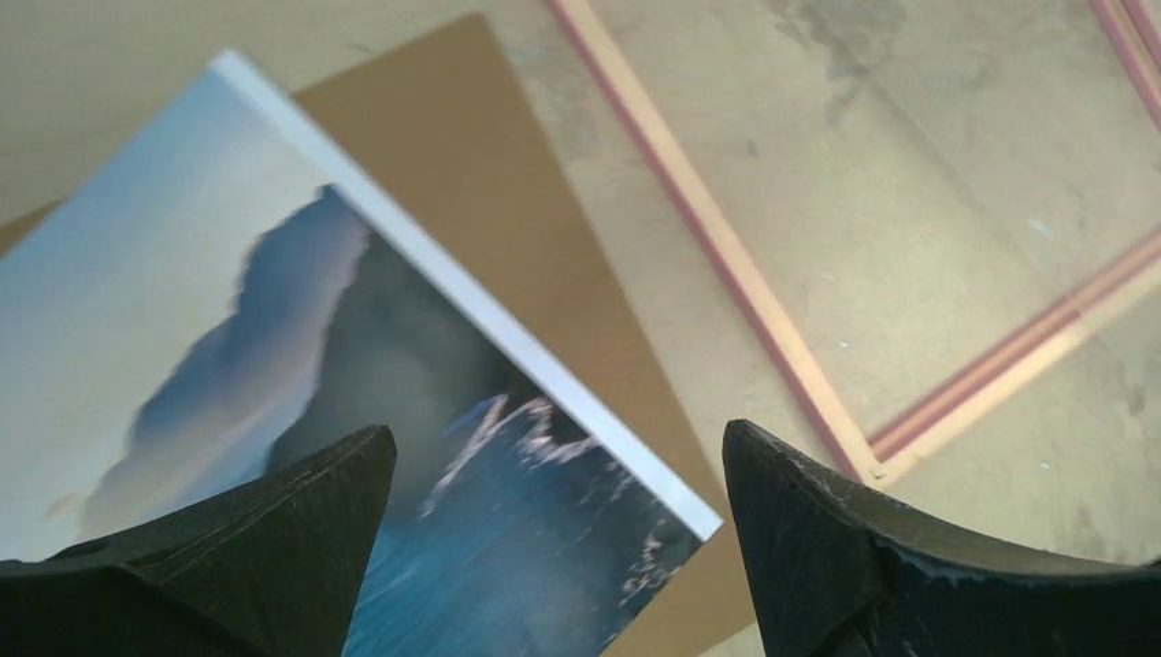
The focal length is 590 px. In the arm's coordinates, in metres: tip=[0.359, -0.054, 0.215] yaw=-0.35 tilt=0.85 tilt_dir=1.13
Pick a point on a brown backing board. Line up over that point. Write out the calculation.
Brown backing board: at (425, 112)
Where the gripper would land: (538, 382)
Offset right in the image ≈ -0.066 m
Offset up in the image ≈ 0.155 m
Image right, in the arm's axes = (cos(yaw), sin(yaw)) = (cos(-0.35), sin(-0.35)) = (0.939, -0.343)
Image up, in the arm's axes = (-sin(yaw), cos(yaw)) = (0.343, 0.939)
Move = offset right * image right + offset up * image up = -0.066 * (0.939, -0.343) + 0.155 * (0.343, 0.939) = (-0.009, 0.168) m
New position = tip + move = (0.359, -0.054) + (-0.009, 0.168) = (0.350, 0.114) m
Length of the move = sqrt((-0.009)^2 + 0.168^2) = 0.168 m
Already lined up (within 0.02 m)? 0.168 >= 0.02, so no
